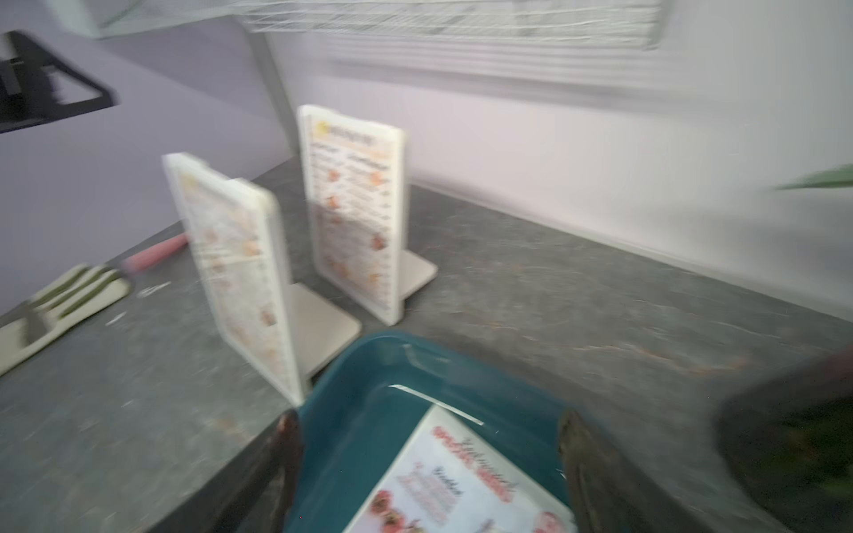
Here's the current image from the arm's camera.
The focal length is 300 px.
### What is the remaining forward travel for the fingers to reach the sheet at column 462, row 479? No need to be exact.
9 cm

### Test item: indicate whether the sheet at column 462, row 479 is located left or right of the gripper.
Right

